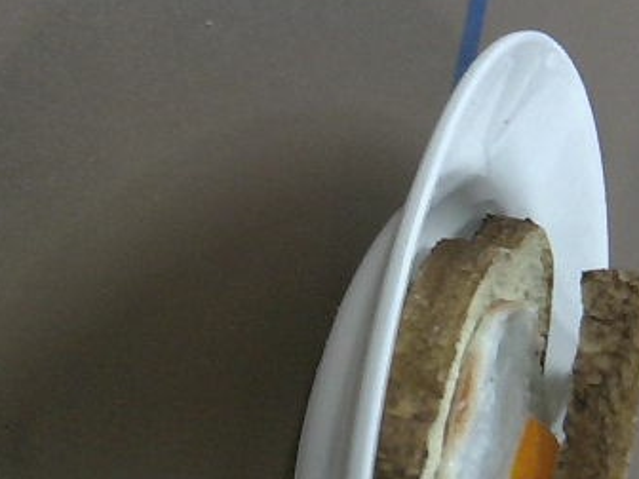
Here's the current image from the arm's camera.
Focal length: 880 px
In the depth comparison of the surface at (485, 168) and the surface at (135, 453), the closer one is the surface at (135, 453).
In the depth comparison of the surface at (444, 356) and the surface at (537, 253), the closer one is the surface at (444, 356).
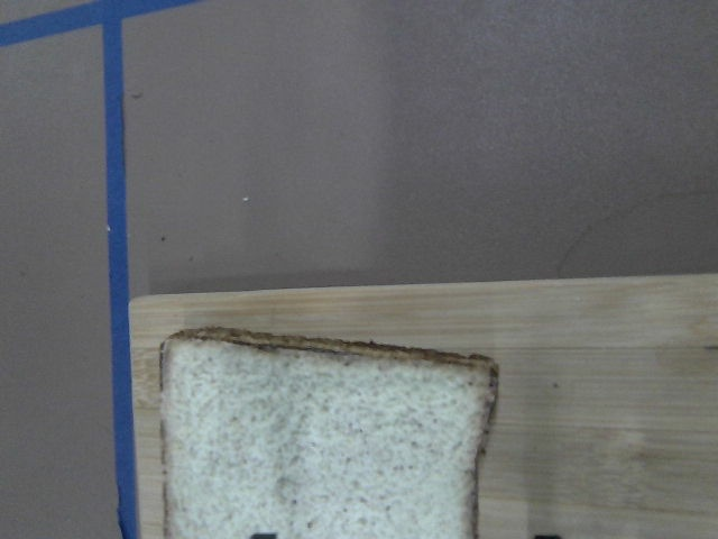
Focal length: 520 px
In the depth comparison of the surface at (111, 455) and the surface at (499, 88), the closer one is the surface at (499, 88).
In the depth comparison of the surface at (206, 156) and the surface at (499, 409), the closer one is the surface at (499, 409).
